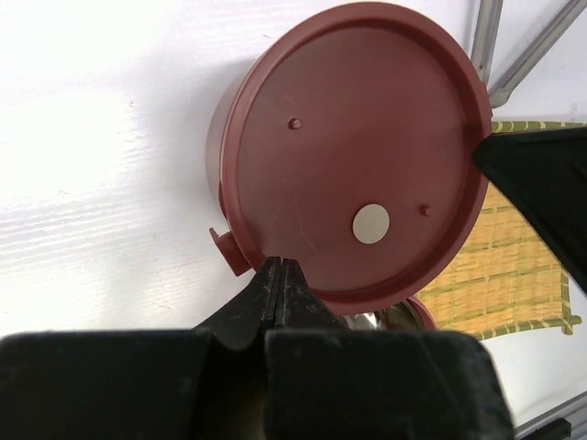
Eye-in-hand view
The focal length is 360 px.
Q1. Relative to the surface at column 247, row 422, how far back does the surface at column 284, row 67 sit? Tell me briefly.
A1. Roughly 8.2 cm.

Q2. Can you measure the surface at column 247, row 422 to the surface at column 370, row 401? Tell me briefly.
A2. Close to 4.2 cm.

Q3. Is the camera more than 7 cm away from the surface at column 370, row 401? Return a boolean.
A3. False

Q4. how much behind the surface at column 328, row 170 is the surface at column 533, row 242
Tell me briefly.
A4. 18.6 cm.

